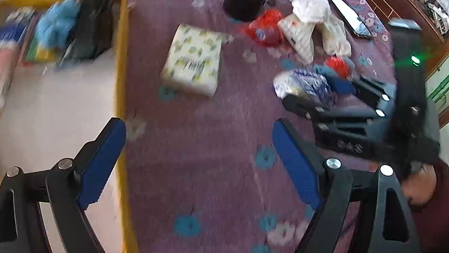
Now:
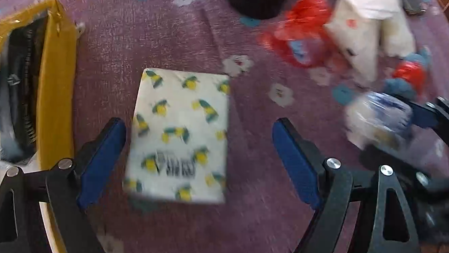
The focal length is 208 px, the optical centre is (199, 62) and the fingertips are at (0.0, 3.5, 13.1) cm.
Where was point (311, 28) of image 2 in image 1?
[270, 23]
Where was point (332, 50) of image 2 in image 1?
[283, 39]
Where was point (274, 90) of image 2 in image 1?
[245, 53]
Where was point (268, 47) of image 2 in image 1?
[244, 33]
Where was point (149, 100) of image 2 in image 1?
[183, 36]
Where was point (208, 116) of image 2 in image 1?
[212, 47]
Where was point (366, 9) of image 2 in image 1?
[304, 16]
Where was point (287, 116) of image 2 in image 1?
[252, 66]
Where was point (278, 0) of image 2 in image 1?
[253, 9]
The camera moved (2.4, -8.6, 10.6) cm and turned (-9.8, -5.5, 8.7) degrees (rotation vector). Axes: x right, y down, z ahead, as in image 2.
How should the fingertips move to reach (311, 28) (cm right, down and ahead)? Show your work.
Match in image 1: (270, 23)
Lens distortion: noticeable, but triangulation still works here
Without the rotation = (270, 23) rotated by (9.8, 5.5, -8.7) degrees = (287, -31)
Disparity in y = -31 − 28 = -59 px
Pixels from centre = -31 − 62 = -93 px
Depth = (focal length × move down − pixels from centre × move ahead) ÷ disparity = (208 × (-8.6) − (-93) × 10.6) ÷ (-59) = (-1788.8 − (-985.8)) ÷ (-59) = -803 ÷ (-59) = 13.6 cm
Right of the camera ≈ 8.3 cm
Down from the camera ≈ -2.5 cm
From the fingertips = (right, down, depth) − fingertips = (8.3, -2.5, 13.6) − (0.0, 3.5, 13.1) = (8.3, -6.0, 0.5) cm
Between the fingers? no
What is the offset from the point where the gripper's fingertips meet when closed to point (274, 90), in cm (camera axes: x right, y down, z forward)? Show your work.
Match in image 1: (245, 53)
Lens distortion: small
Without the rotation = (245, 53) rotated by (9.8, 5.5, -8.7) degrees = (263, 7)
Disparity in y = 7 − 90 = -83 px
Pixels from centre = 7 − 62 = -55 px
Depth = (focal length × move down − pixels from centre × move ahead) ÷ disparity = (208 × (-8.6) − (-55) × 10.6) ÷ (-83) = (-1788.8 − (-583)) ÷ (-83) = -1205.8 ÷ (-83) = 14.5 cm
Right of the camera ≈ 5.6 cm
Down from the camera ≈ 2.1 cm
From the fingertips = (right, down, depth) − fingertips = (5.6, 2.1, 14.5) − (0.0, 3.5, 13.1) = (5.6, -1.4, 1.4) cm
Between the fingers? no
